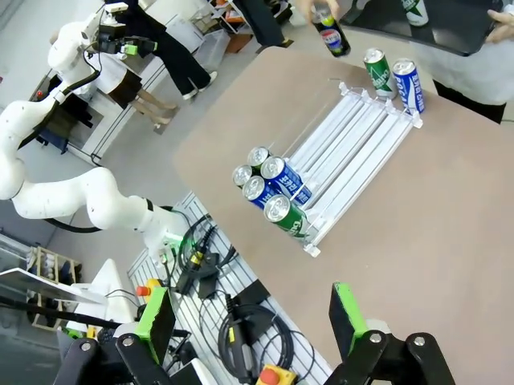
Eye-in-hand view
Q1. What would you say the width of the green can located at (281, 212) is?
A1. Roughly 4.7 cm.

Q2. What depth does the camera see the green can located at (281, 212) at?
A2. 50.4 cm.

